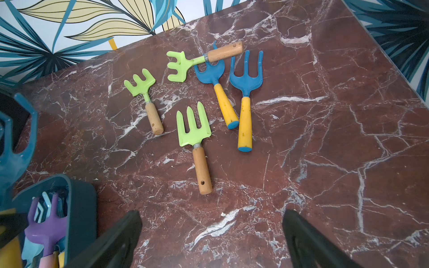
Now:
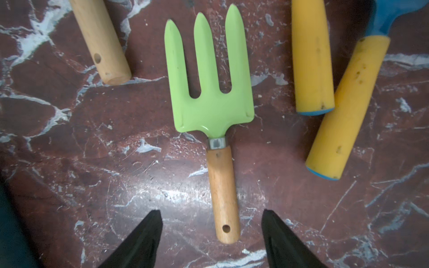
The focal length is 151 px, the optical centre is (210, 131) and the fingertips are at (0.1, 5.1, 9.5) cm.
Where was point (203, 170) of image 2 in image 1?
[193, 165]
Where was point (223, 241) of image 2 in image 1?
[202, 191]
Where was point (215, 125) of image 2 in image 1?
[195, 140]
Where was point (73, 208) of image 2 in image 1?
[127, 204]
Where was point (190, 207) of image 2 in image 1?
[188, 189]
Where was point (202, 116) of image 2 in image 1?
[190, 138]
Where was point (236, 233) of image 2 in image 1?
[207, 185]
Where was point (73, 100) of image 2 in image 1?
[139, 146]
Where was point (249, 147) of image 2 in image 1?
[213, 149]
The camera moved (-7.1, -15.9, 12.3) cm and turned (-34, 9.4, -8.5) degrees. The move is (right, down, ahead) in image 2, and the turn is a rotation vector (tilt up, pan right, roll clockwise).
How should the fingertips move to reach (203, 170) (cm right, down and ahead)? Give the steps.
Same point in image 1: (193, 165)
Lens distortion: small
Corrected for the turn = (193, 165) rotated by (34, -9.4, 8.5) degrees = (167, 66)
Parallax in y = 66 - 170 = -104 px
Pixels from centre = 66 - 131 = -65 px
Depth = (focal length × move down - pixels from centre × move ahead) / parallax = (151 × (-15.9) - (-65) × 12.3) / (-104) = (-2400.9 - (-799.5)) / (-104) = -1601.4 / (-104) = 15.4 cm
Right of the camera ≈ -0.7 cm
Down from the camera ≈ 3.7 cm
Offset = (right, down, depth) - fingertips = (-0.7, 3.7, 15.4) - (0.1, 5.1, 9.5) = (-0.8, -1.4, 5.9) cm
Between the fingers? no
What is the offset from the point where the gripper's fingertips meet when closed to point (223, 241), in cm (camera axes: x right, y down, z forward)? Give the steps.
Same point in image 1: (202, 191)
Lens distortion: small
Corrected for the turn = (202, 191) rotated by (34, -9.4, 8.5) degrees = (175, 95)
Parallax in y = 95 - 241 = -146 px
Pixels from centre = 95 - 131 = -36 px
Depth = (focal length × move down - pixels from centre × move ahead) / parallax = (151 × (-15.9) - (-36) × 12.3) / (-146) = (-2400.9 - (-442.8)) / (-146) = -1958.1 / (-146) = 13.4 cm
Right of the camera ≈ 1.2 cm
Down from the camera ≈ 9.1 cm
Offset = (right, down, depth) - fingertips = (1.2, 9.1, 13.4) - (0.1, 5.1, 9.5) = (1.1, 4.0, 3.9) cm
Between the fingers? no
